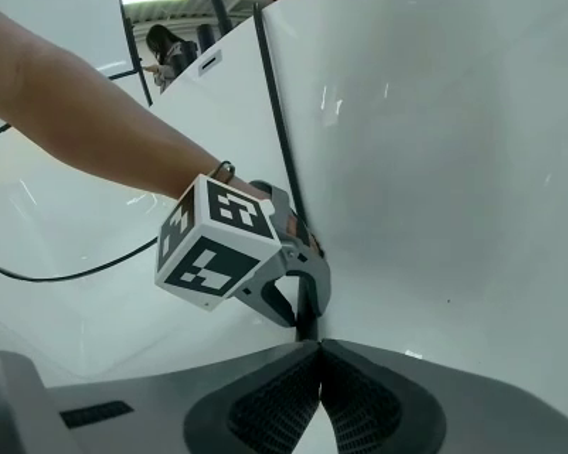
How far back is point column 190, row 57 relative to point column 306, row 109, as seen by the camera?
0.214 m.
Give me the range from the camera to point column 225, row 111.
0.441 m.
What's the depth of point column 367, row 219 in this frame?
0.298 m.
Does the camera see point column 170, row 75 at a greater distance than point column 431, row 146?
Yes.
